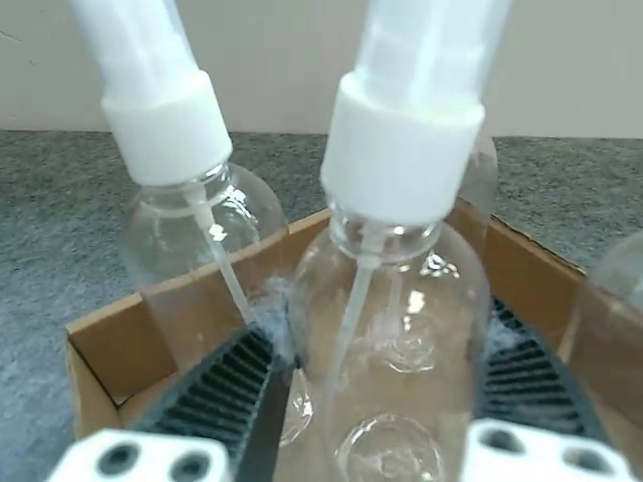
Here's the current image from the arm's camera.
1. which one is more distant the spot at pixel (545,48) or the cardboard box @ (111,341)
spot at pixel (545,48)
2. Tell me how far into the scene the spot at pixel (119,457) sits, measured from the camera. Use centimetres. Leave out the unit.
7.7
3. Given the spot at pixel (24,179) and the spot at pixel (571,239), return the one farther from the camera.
spot at pixel (24,179)
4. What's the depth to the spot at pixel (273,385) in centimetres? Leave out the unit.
10.0
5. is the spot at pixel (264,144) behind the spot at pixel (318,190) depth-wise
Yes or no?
yes
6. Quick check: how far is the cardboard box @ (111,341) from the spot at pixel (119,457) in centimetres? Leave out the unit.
10.1
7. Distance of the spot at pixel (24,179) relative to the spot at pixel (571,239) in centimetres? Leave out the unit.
36.0
